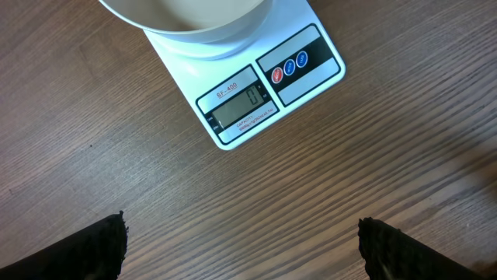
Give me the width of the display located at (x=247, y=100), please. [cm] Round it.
2 cm

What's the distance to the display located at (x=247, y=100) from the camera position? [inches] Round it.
10 in

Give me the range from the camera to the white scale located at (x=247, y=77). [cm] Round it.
25 cm

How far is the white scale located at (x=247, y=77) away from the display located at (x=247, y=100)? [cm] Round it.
2 cm

